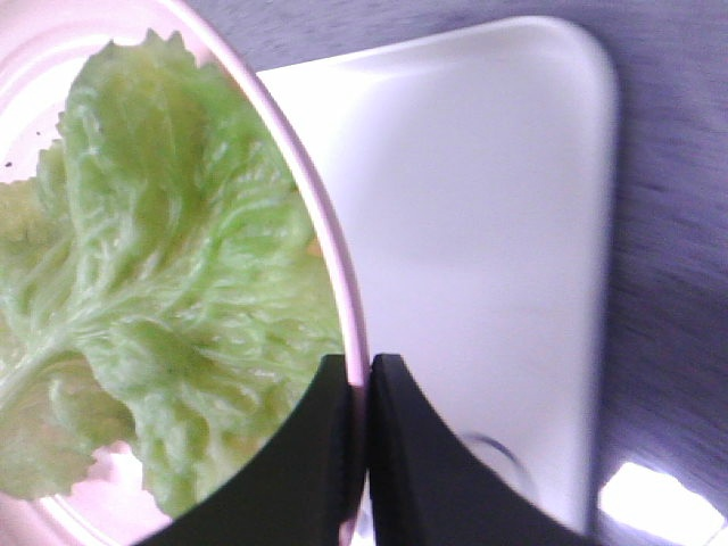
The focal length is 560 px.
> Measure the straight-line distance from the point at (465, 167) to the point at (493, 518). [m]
0.184m
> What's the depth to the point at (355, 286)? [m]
0.116m
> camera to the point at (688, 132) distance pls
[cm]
18.5cm
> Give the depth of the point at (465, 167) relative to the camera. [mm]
234mm
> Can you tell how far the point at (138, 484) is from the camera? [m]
0.178m
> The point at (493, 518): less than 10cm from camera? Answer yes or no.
yes
